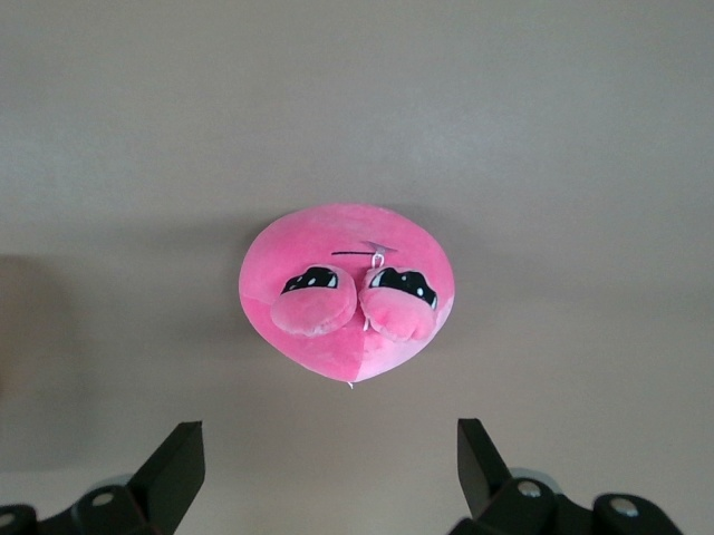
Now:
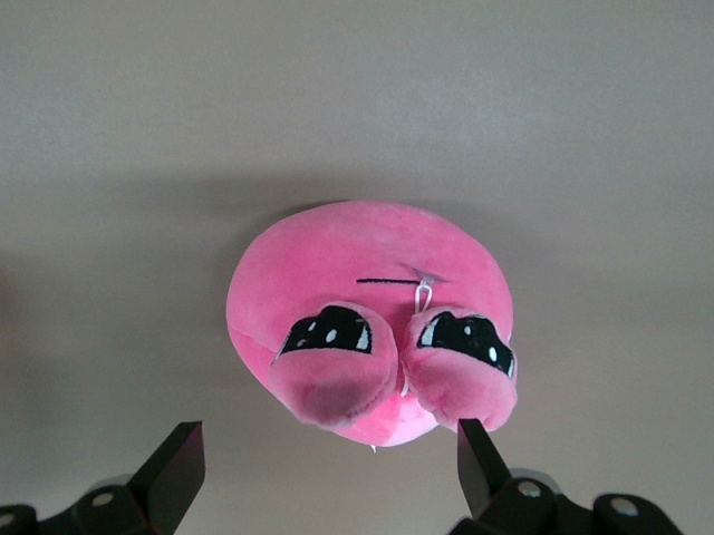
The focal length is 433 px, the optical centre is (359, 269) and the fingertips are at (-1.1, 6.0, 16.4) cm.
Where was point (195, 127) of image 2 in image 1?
[212, 154]
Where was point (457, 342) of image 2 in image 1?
[395, 284]
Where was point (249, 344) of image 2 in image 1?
[256, 306]
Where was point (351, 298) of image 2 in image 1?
[327, 263]
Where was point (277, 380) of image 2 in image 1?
[275, 311]
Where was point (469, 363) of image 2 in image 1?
[401, 295]
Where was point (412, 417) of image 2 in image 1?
[373, 348]
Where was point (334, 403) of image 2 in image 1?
[313, 318]
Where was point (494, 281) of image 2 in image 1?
[435, 256]
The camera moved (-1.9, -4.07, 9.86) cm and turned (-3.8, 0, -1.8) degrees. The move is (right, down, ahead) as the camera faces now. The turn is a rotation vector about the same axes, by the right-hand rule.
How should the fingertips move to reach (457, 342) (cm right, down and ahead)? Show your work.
Match in image 1: (395, 284)
Lens distortion: small
Without the rotation = (395, 284) rotated by (3.8, 0, 1.8) degrees = (395, 256)
Parallax in y = 256 - 342 = -86 px
Pixels from centre = 256 - 269 = -13 px
Depth = (focal length × move down - pixels from centre × move ahead) / parallax = (433 × (-4.07) - (-13) × 9.86) / (-86) = (-1762.31 - (-128.18)) / (-86) = -1634.13 / (-86) = 19.0 cm
Right of the camera = (x - centre x) × depth / focal length = (457 - 359) × 19.0 / 433 = 4.3 cm
Down from the camera = (y - centre y) × depth / focal length = (342 - 269) × 19.0 / 433 = 3.2 cm
From the fingertips = (right, down, depth) - fingertips = (4.3, 3.2, 19.0) - (-1.1, 6.0, 16.4) = (5.4, -2.8, 2.6) cm
Is that point where the fingertips would close? no
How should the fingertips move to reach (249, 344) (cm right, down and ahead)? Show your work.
Match in image 1: (256, 306)
Lens distortion: small
Without the rotation = (256, 306) rotated by (3.8, 0, 1.8) degrees = (256, 274)
Parallax in y = 274 - 344 = -70 px
Pixels from centre = 274 - 269 = 5 px
Depth = (focal length × move down - pixels from centre × move ahead) / parallax = (433 × (-4.07) - 5 × 9.86) / (-70) = (-1762.31 - 49.3) / (-70) = -1811.61 / (-70) = 25.9 cm
Right of the camera = (x - centre x) × depth / focal length = (249 - 359) × 25.9 / 433 = -6.6 cm
Down from the camera = (y - centre y) × depth / focal length = (344 - 269) × 25.9 / 433 = 4.5 cm
From the fingertips = (right, down, depth) - fingertips = (-6.6, 4.5, 25.9) - (-1.1, 6.0, 16.4) = (-5.5, -1.5, 9.5) cm
Is that point where the fingertips would close? no
